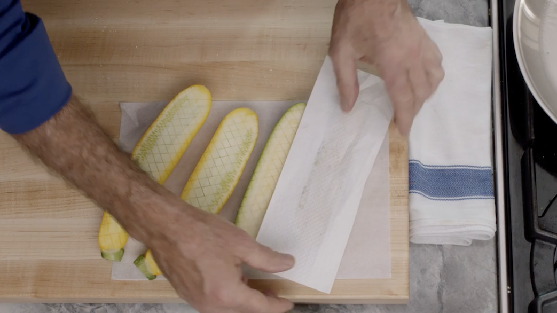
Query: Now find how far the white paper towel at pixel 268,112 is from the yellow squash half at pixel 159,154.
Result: 131mm
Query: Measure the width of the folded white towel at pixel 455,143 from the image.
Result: 92mm
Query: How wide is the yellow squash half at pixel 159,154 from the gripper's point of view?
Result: 49mm
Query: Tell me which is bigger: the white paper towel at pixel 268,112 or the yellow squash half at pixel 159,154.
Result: the white paper towel
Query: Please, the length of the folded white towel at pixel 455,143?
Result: 241mm
